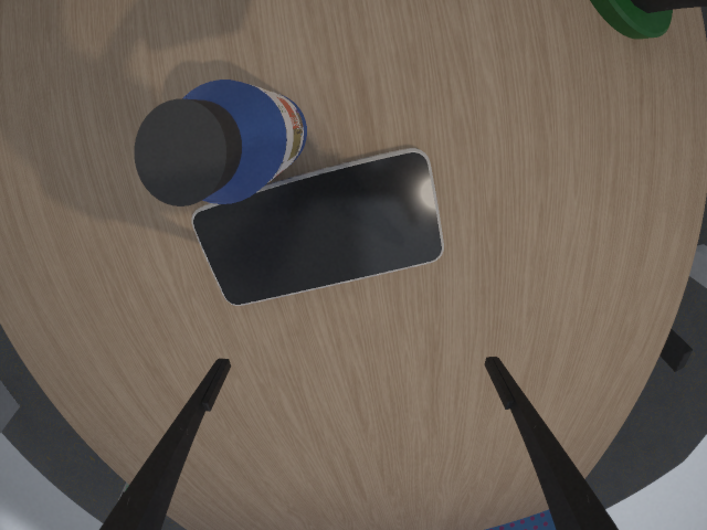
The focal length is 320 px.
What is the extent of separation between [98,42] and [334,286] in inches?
9.38

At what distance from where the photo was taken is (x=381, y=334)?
22.7cm

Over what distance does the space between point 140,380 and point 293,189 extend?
245 millimetres

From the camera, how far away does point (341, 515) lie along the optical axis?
380 millimetres

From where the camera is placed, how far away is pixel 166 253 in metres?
0.198

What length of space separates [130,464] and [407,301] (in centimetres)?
48.1

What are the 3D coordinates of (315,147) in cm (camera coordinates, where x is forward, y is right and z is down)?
(17.2, -2.1, -6.6)

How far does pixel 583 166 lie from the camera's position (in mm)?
174

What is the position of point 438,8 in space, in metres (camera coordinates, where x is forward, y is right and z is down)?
(0.136, 0.047, -0.142)

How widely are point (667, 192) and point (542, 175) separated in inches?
5.72

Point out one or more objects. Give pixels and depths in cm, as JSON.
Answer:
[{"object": "bottle", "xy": [218, 144], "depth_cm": 7.4}, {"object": "phone", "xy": [324, 228], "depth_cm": 18.4}]

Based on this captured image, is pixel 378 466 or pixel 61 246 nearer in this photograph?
pixel 61 246

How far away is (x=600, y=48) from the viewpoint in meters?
0.137

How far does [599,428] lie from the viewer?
316mm

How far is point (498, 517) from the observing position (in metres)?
0.431

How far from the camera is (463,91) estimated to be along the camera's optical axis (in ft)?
0.517

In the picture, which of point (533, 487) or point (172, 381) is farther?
point (533, 487)

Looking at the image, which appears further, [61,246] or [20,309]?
[20,309]
